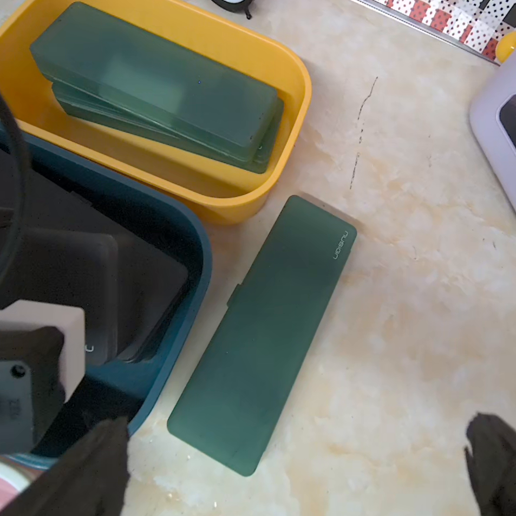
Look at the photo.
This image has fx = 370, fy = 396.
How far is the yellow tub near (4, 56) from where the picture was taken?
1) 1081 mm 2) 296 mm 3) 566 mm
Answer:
2
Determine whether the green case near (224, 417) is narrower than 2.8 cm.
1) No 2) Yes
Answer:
1
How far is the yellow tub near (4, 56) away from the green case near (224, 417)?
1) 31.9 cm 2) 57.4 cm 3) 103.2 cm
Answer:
1
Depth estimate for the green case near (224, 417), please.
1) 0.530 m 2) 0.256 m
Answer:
2
